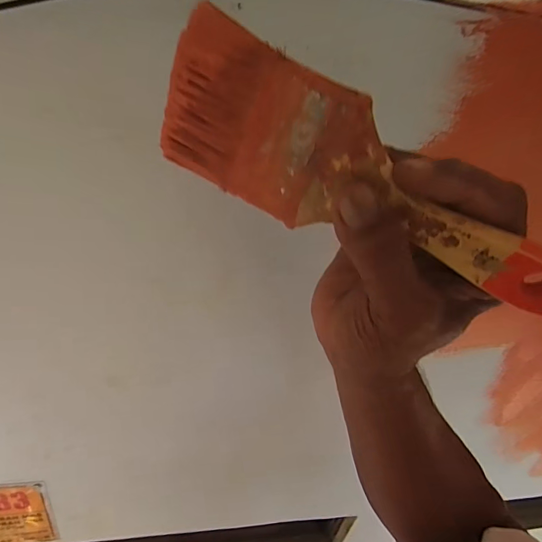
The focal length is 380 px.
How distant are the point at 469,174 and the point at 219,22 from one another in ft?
0.378

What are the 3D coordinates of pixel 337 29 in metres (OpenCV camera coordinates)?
(0.046, -0.178, 0.312)

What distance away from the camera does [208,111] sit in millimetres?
170

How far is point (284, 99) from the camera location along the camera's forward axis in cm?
16.3

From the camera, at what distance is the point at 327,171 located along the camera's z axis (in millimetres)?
174

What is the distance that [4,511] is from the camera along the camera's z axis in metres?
0.455

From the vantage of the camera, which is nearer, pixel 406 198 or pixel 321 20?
pixel 406 198

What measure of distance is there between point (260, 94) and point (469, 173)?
0.088 metres

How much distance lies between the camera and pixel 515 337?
0.654m

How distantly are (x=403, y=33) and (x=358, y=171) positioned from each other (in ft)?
0.646

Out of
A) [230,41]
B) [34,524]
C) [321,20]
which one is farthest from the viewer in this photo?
[34,524]

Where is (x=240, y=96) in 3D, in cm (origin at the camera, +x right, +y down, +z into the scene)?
(-1.4, -7.1, 16.5)

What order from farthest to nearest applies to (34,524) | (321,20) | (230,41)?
(34,524) > (321,20) > (230,41)

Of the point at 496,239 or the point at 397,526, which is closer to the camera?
the point at 496,239

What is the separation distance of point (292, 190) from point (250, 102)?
0.135 feet

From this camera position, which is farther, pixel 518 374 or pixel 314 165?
pixel 518 374

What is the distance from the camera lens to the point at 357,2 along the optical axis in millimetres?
301

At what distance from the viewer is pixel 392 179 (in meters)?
0.169

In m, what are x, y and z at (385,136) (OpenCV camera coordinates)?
(0.092, -0.110, 0.348)

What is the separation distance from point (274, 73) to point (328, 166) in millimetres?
43

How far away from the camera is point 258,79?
0.161 m

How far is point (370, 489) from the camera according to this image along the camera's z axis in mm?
329

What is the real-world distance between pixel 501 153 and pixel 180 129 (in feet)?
2.072
